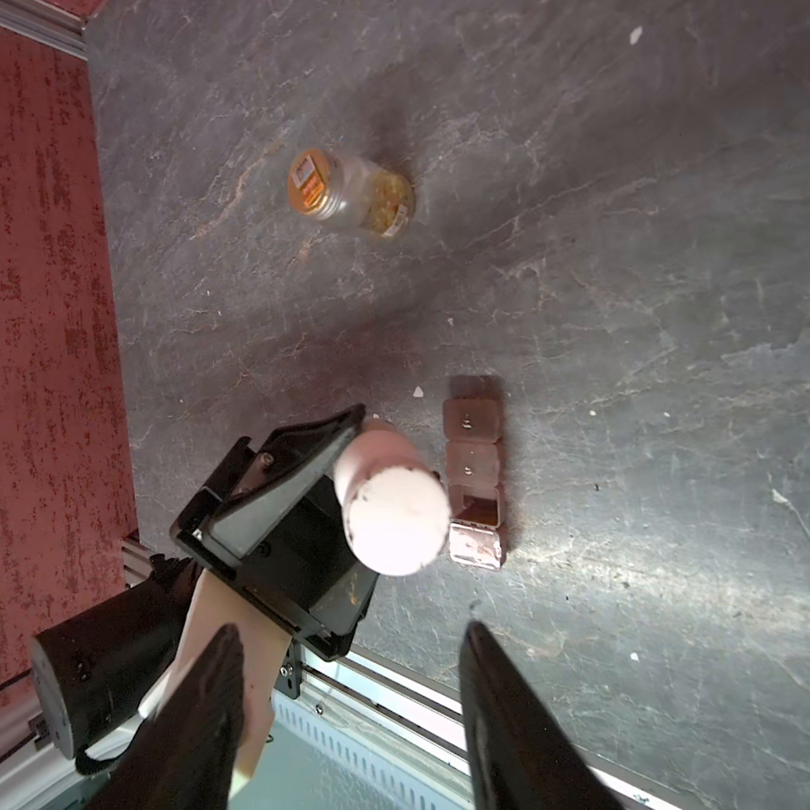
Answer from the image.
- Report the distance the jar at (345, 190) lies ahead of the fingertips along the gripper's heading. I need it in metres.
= 0.255
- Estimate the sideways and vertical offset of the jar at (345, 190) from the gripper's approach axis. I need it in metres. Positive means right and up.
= (0.004, 0.065)
